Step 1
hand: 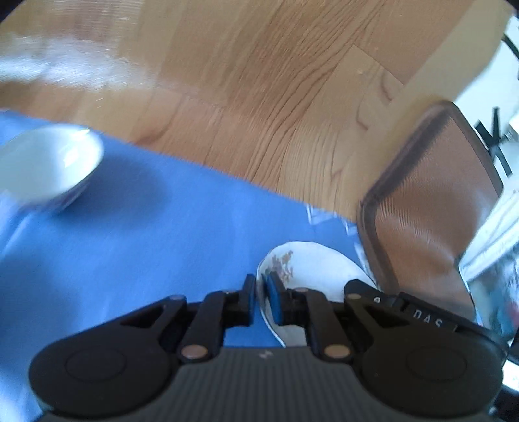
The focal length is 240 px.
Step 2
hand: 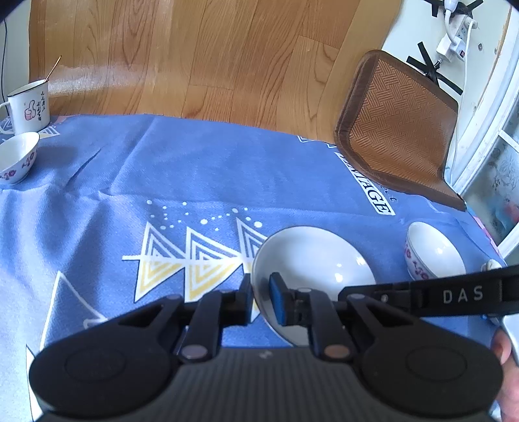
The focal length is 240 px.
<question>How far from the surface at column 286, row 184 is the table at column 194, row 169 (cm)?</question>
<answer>11.0 centimetres</answer>
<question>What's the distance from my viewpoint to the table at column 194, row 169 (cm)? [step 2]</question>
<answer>26.6 centimetres</answer>
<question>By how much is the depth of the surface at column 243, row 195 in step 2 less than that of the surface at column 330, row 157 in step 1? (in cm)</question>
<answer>5.1 centimetres</answer>
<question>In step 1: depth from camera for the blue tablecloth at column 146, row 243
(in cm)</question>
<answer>15.7 centimetres</answer>
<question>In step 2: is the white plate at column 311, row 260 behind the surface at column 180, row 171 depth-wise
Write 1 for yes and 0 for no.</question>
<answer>0</answer>
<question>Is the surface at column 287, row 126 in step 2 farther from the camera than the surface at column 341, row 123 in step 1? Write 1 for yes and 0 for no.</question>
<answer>1</answer>
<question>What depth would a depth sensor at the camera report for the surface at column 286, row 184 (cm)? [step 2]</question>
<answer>28.9 centimetres</answer>
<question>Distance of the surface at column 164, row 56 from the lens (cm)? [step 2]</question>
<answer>34.0 centimetres</answer>
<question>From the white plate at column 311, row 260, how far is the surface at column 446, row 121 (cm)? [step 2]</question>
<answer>59.5 centimetres</answer>
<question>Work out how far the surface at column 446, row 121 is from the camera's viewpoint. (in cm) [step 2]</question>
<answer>45.8 centimetres</answer>
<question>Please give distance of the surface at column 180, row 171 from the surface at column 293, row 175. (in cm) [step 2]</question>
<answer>14.2 centimetres</answer>
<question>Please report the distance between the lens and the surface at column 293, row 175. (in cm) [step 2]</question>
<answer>31.1 centimetres</answer>
